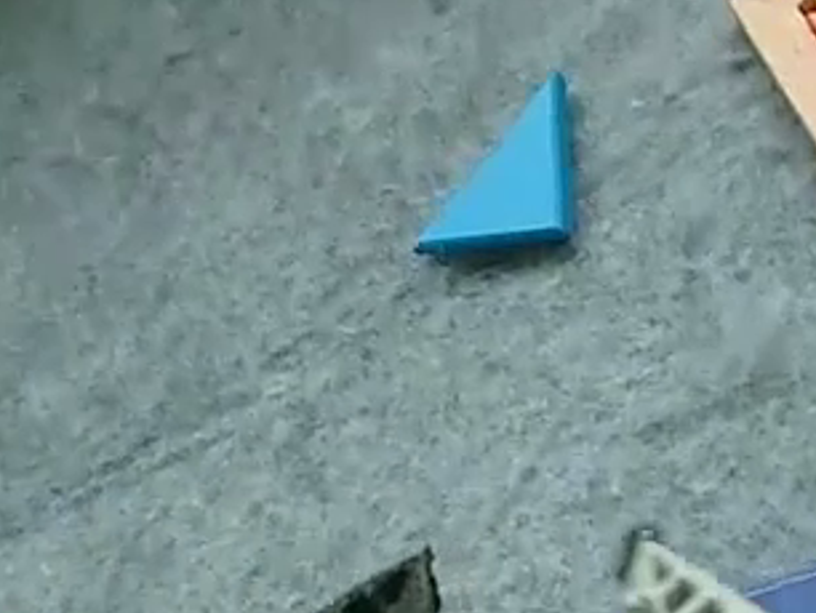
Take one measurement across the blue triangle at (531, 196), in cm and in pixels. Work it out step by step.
True span ≈ 2.4 cm
Opposite edges: (487, 160), (573, 232)
Span in pixels = √((573 - 487)² + (232 - 160)²) = 112 px
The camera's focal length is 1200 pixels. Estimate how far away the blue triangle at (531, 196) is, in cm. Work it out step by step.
Distance = focal length × true span / span in pixels = 1200 × 2.4 / 112 = 25.7 cm
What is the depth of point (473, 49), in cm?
26.3
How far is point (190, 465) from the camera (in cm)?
27.7
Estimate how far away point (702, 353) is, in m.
0.237
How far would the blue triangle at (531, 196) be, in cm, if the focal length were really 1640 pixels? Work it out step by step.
Distance = focal length × true span / span in pixels = 1640 × 2.4 / 112 = 35.1 cm
